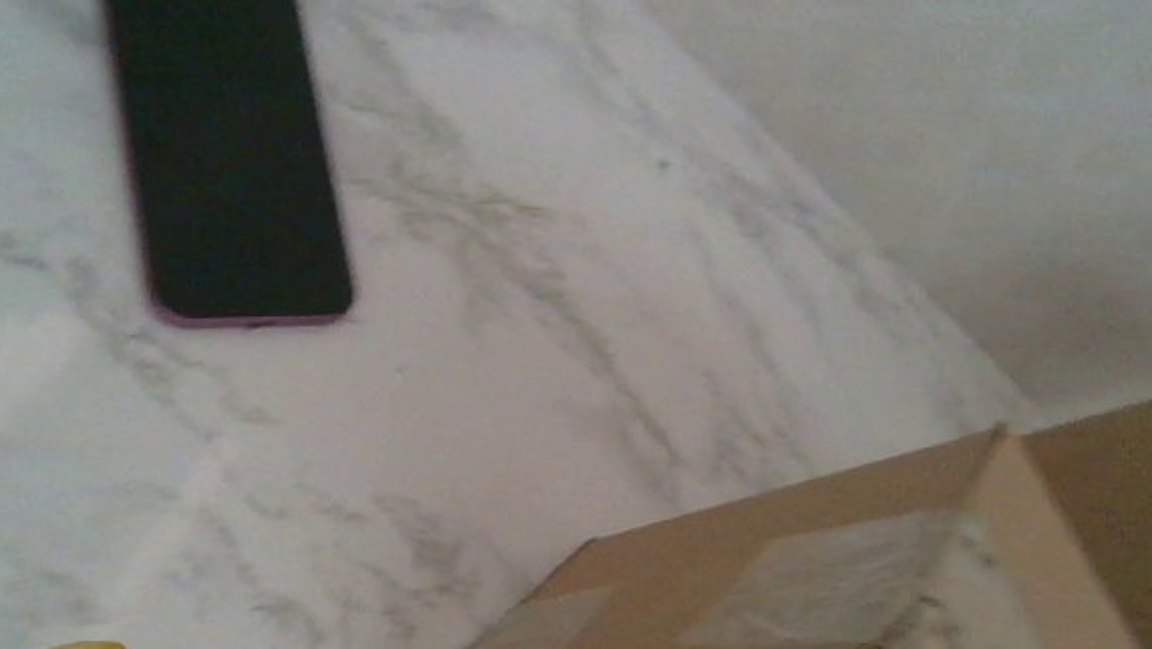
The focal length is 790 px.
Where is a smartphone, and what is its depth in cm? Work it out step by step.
Pixel: (232, 184)
Edges: (127, 156), (318, 126)
Span in pixels = sqrt((318 - 127)**2 + (156 - 126)**2) = 193 px
Physical span ~ 7.0 cm
Depth = focal length * physical span / span in pixels = 790 * 7.0 / 193 = 28.7 cm
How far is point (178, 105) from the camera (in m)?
0.27
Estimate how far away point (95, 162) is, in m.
0.26
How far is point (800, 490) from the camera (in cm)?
22.6
